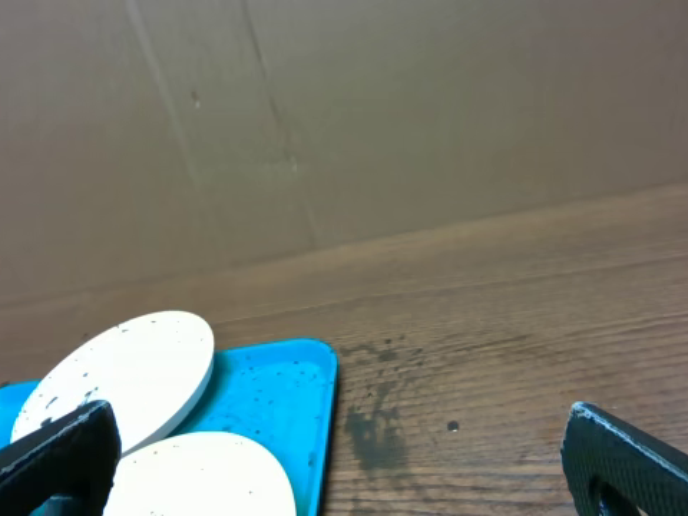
The left-right offset of the light blue plate at (267, 399) with respect to the end effector is 6.1 cm to the left.
Moving straight along its axis, the tool tip reaches the level of the light blue plate at (267, 399) after 22.9 cm.
The side offset from the fingertips to the white plate at (139, 367) works out to 20.0 cm to the left.
The remaining forward travel before the fingers are even with the white plate at (139, 367) is 30.1 cm.
